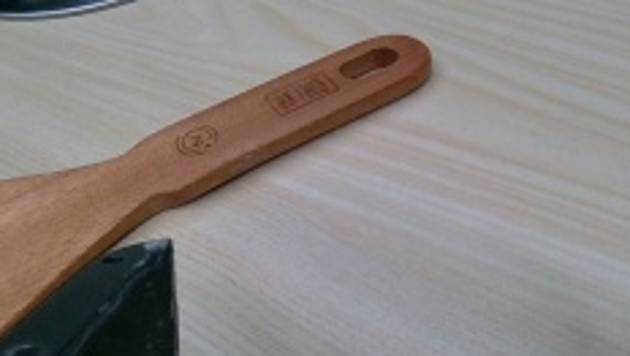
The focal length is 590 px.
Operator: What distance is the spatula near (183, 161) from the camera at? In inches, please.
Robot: Around 6.6 inches.
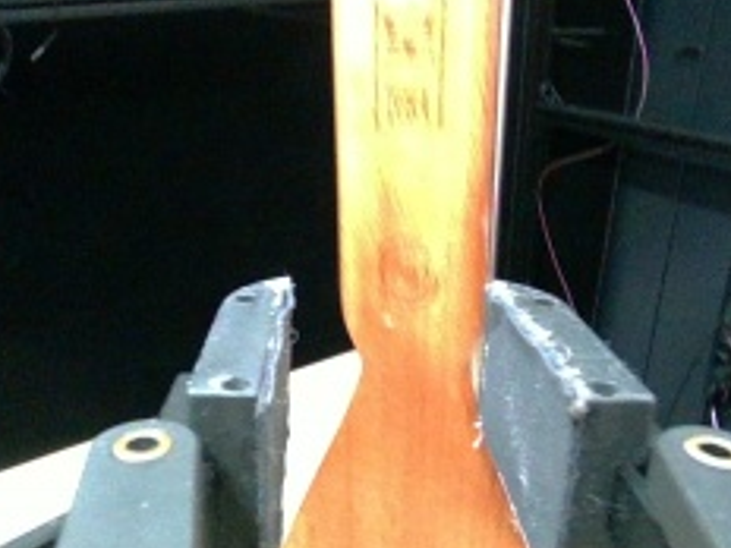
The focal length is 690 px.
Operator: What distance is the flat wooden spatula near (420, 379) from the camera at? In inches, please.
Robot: Around 4.0 inches.
